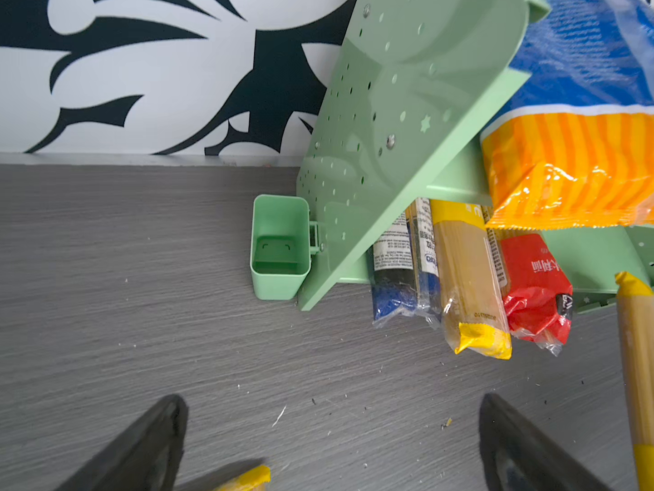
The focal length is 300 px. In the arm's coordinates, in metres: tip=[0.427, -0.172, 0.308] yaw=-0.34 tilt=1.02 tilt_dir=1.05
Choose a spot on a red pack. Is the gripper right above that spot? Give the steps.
Red pack: pixel (536, 290)
Spot straight below the gripper: (252, 426)
Offset right in the image: about 0.260 m
Offset up in the image: about 0.110 m
Image right, in the arm's axes = (cos(yaw), sin(yaw)) = (cos(-0.34), sin(-0.34)) = (0.943, -0.333)
Image up, in the arm's axes = (-sin(yaw), cos(yaw)) = (0.333, 0.943)
Move = offset right * image right + offset up * image up = 0.260 * (0.943, -0.333) + 0.110 * (0.333, 0.943) = (0.282, 0.017) m
Goal = tip + move = (0.427, -0.172) + (0.282, 0.017) = (0.709, -0.155) m
Distance to move = sqrt(0.282^2 + 0.017^2) = 0.283 m
Lined up (within 0.02 m)? 0.283 >= 0.02, so no
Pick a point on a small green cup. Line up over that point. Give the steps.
Small green cup: pixel (282, 250)
Spot straight below the gripper: (252, 426)
Offset right in the image: about 0.017 m
Offset up in the image: about 0.199 m
Image right, in the arm's axes = (cos(yaw), sin(yaw)) = (cos(-0.34), sin(-0.34)) = (0.943, -0.333)
Image up, in the arm's axes = (-sin(yaw), cos(yaw)) = (0.333, 0.943)
Move = offset right * image right + offset up * image up = 0.017 * (0.943, -0.333) + 0.199 * (0.333, 0.943) = (0.082, 0.182) m
Goal = tip + move = (0.427, -0.172) + (0.082, 0.182) = (0.509, 0.010) m
Distance to move = sqrt(0.082^2 + 0.182^2) = 0.200 m
Lined up to begin with (within 0.02 m)? 0.200 >= 0.02, so no
